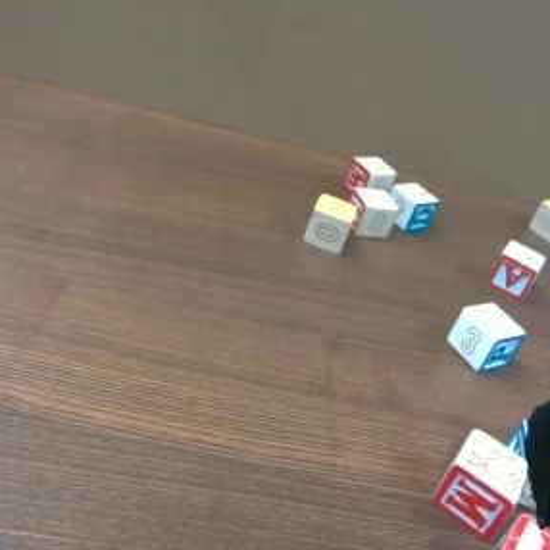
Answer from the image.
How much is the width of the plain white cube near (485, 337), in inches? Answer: 1.7 inches
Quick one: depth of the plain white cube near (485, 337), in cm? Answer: 39.0 centimeters
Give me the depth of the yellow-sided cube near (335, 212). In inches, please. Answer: 18.5 inches
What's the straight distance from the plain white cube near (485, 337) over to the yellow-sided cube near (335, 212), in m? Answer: 0.139 meters
